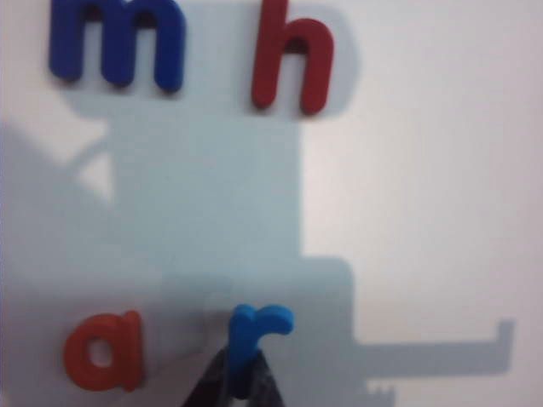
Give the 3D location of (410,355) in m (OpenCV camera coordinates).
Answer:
(0.044, 0.048, 0.123)

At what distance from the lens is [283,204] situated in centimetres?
11.3

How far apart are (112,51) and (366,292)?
99 mm

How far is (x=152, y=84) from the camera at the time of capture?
10.7 cm

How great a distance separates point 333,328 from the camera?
0.395 ft

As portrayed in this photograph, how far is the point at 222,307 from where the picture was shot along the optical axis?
0.118 meters

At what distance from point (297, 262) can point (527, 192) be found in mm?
71

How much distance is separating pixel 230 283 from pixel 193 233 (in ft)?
0.062

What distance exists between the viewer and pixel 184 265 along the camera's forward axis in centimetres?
11.6

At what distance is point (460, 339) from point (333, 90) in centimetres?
8.7

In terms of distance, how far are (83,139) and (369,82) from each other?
0.081m

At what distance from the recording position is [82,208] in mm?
112

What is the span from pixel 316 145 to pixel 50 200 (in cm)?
7.7

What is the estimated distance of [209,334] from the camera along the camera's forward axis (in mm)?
120

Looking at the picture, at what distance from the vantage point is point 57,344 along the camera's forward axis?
0.391ft

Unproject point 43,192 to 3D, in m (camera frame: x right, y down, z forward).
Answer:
(-0.065, -0.003, 0.111)

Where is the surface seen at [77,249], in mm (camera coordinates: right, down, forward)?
(-57, 13, 114)

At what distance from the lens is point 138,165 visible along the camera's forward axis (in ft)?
0.363
